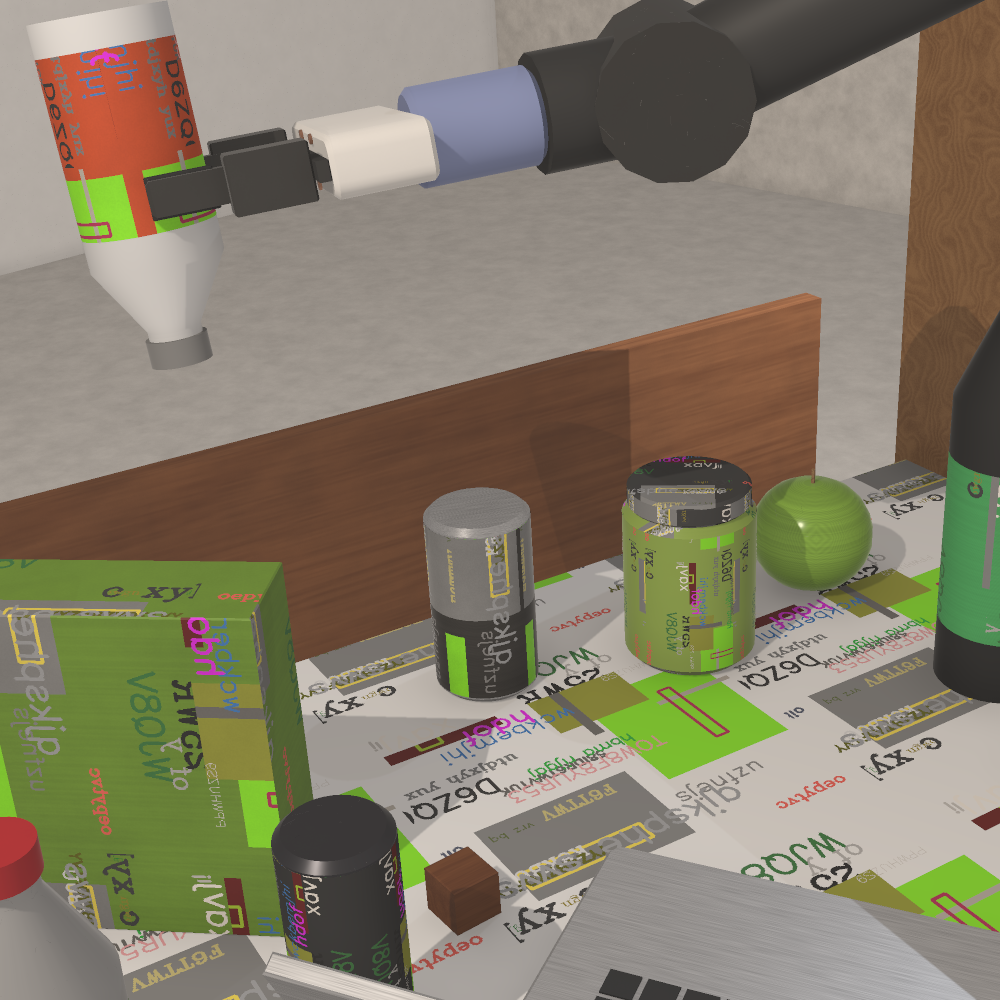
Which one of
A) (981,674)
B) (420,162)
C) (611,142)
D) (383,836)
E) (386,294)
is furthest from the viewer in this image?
(386,294)

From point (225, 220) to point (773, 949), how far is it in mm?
4029

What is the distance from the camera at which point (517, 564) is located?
93.8 centimetres

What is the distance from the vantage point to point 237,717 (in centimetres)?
72.9

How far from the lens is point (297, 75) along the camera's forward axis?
460.1cm

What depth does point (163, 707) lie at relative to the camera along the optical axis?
0.732 meters

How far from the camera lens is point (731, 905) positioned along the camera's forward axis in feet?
2.529

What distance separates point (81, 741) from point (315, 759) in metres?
0.205

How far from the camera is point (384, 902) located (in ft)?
2.112

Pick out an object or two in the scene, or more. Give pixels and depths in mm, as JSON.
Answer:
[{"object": "cube", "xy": [462, 890], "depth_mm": 770}, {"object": "can", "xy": [482, 593], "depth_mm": 935}]

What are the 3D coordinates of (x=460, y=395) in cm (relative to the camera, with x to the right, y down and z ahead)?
(-3.0, -8.0, 118.0)

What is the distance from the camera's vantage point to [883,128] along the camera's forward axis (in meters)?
4.123

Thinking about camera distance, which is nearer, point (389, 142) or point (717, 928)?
point (389, 142)

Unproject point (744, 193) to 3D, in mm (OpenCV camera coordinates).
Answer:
(707, -887, 4466)

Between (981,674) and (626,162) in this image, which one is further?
(981,674)

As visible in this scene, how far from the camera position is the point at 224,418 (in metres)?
3.115

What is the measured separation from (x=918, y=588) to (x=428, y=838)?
1.365ft

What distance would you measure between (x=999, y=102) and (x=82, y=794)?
2.525ft
